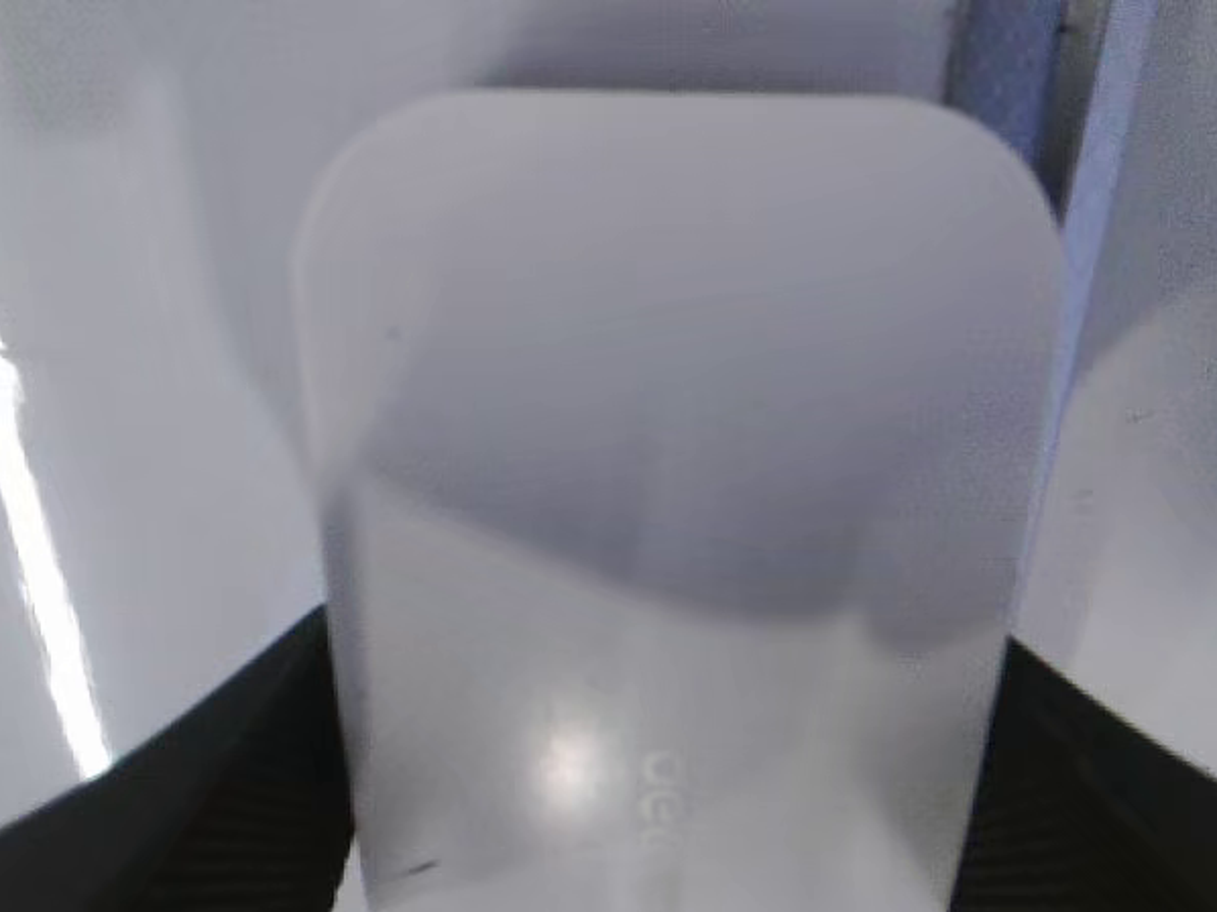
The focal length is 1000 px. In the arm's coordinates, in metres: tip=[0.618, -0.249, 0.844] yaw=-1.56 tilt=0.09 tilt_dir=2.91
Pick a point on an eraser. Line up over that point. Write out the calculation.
Eraser: at (678, 408)
Going straight down, the gripper lands at: (632, 661)
Error right in the image ≈ 0.004 m
Error up in the image ≈ 0.042 m
Image right, in the arm's axes = (cos(yaw), sin(yaw)) = (cos(-1.56), sin(-1.56)) = (0.011, -1.000)
Image up, in the arm's axes = (-sin(yaw), cos(yaw)) = (1.000, 0.011)
Move = error right × image right + error up × image up = 0.004 × (0.011, -1.000) + 0.042 × (1.000, 0.011) = (0.042, -0.004) m
New position = tip + move = (0.618, -0.249) + (0.042, -0.004) = (0.660, -0.253) m
Distance to move = √(0.042² + (-0.004)²) = 0.042 m
Lined up already (within 0.02 m)? 0.042 ≥ 0.02, so no
